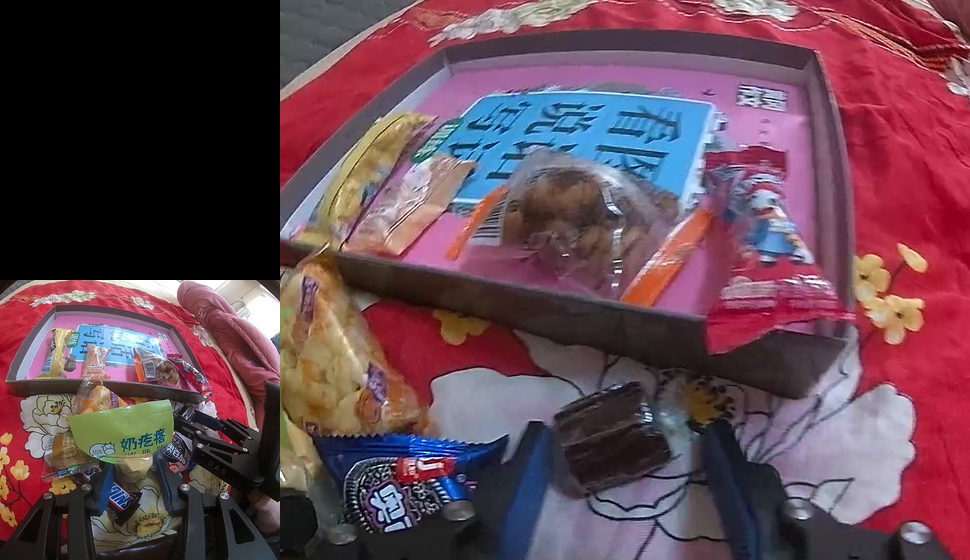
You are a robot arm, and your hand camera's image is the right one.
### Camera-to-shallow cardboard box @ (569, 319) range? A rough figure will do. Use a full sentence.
Along the camera's viewing axis, the shallow cardboard box @ (569, 319) is 0.12 m out.

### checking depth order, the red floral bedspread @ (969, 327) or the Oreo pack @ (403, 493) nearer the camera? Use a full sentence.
Between the red floral bedspread @ (969, 327) and the Oreo pack @ (403, 493), the lens is nearest to the Oreo pack.

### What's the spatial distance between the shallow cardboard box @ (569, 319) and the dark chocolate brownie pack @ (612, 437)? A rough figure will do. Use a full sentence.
As the crow flies, the shallow cardboard box @ (569, 319) to the dark chocolate brownie pack @ (612, 437) is 0.04 m.

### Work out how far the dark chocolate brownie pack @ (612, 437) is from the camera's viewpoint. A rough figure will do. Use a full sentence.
In this image, the depth of the dark chocolate brownie pack @ (612, 437) is roughly 0.10 m.

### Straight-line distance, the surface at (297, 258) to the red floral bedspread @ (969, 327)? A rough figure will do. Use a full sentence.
The surface at (297, 258) and the red floral bedspread @ (969, 327) are 0.31 m apart.

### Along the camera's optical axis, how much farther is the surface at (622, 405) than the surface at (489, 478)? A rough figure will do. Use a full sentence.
Depth-wise, the surface at (622, 405) exceeds the surface at (489, 478) by 0.02 m.

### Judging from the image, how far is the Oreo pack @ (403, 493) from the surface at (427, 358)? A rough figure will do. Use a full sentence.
Between the Oreo pack @ (403, 493) and the surface at (427, 358), the distance is 0.06 m.

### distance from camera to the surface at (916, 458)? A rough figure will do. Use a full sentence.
The camera sees the surface at (916, 458) at a depth of 0.09 m.

